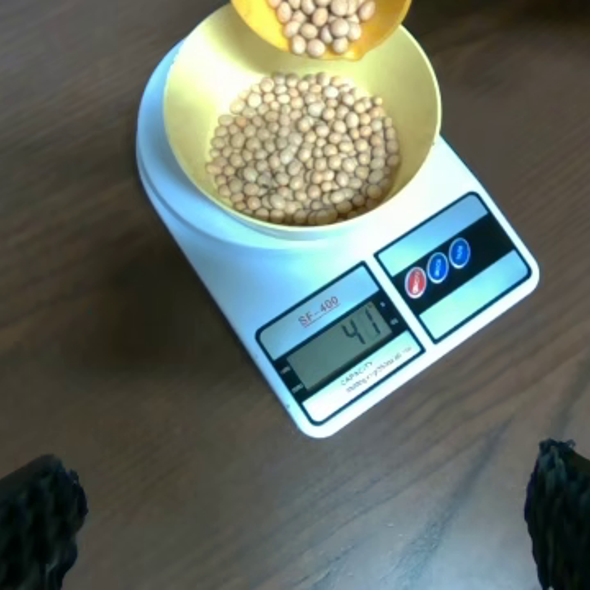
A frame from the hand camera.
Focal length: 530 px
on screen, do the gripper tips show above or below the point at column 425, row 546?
Above.
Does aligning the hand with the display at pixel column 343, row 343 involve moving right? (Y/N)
Y.
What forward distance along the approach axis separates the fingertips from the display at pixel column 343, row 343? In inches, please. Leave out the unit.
6.2
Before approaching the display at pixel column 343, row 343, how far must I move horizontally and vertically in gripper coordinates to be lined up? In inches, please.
right by 0.8; down by 2.6
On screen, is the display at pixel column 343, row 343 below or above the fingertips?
Above.
